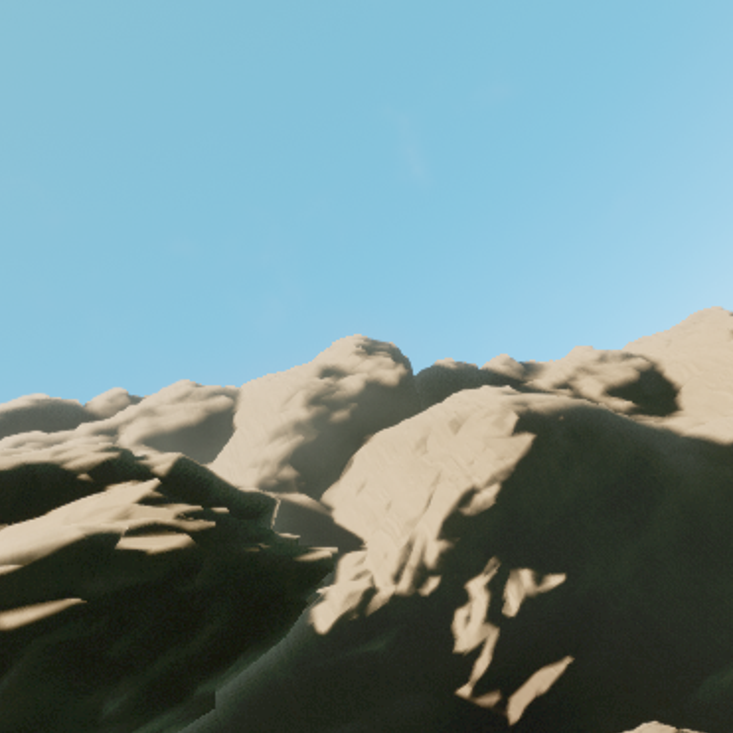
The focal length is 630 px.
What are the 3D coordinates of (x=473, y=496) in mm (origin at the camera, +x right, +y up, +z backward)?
(9966, -11758, -57535)

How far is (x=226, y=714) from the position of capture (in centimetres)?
4691

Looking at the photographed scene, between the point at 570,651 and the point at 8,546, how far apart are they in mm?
50845

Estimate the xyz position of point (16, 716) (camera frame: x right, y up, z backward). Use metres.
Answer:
(-4.66, -4.70, -9.31)

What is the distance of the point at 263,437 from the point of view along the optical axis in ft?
255

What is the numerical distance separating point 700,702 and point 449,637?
69.3 feet

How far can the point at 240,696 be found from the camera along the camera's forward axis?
161 ft

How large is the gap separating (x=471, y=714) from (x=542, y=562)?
13.6m

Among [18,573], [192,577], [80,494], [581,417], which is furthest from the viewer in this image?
[581,417]

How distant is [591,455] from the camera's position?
212 feet

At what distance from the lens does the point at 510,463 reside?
193 ft

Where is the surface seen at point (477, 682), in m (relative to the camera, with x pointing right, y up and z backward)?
(8.78, -24.20, -49.52)

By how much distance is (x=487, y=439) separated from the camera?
204ft

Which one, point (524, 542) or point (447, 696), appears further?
point (524, 542)

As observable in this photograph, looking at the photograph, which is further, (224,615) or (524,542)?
(524,542)

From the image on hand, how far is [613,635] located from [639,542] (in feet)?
36.7

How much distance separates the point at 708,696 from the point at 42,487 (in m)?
56.5

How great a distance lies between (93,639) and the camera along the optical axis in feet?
30.8

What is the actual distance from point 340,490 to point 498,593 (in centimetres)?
2142

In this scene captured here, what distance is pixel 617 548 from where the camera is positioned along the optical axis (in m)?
57.8

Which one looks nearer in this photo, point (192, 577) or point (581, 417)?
point (192, 577)

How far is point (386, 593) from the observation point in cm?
5586

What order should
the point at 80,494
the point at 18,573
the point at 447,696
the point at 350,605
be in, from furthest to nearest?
the point at 350,605, the point at 447,696, the point at 80,494, the point at 18,573
